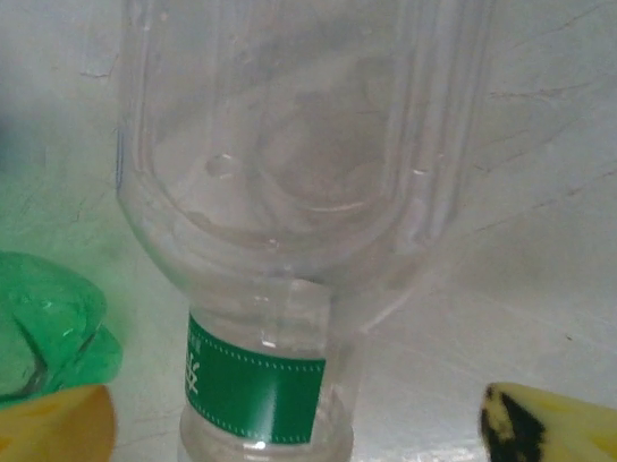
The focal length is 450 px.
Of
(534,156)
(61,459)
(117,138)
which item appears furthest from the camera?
(117,138)

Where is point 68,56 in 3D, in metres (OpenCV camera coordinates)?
(-0.070, -0.051, 0.128)

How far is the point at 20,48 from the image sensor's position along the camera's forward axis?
0.131 metres

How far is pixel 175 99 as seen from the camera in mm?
124

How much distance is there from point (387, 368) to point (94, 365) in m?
0.088

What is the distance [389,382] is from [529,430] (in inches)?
2.10

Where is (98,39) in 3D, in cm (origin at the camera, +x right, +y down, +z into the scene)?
(-6.0, -5.5, 12.5)

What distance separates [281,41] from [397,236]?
58 mm

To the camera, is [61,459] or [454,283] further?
[454,283]

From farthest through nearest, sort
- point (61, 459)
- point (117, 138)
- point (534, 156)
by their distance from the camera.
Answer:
point (117, 138), point (534, 156), point (61, 459)

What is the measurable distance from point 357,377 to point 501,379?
39 millimetres

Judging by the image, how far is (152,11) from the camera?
120 mm

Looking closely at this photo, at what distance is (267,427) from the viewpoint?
8.0 centimetres

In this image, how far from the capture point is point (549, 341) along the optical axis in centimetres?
11.6

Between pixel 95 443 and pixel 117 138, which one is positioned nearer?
pixel 95 443

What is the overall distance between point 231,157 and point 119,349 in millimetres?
73

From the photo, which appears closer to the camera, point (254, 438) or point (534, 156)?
point (254, 438)

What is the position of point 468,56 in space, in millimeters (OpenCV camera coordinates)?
(38, -41, 107)

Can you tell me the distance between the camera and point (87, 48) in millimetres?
126

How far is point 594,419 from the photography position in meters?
0.073

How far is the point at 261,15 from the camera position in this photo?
11.4 cm

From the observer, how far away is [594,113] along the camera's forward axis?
0.340ft
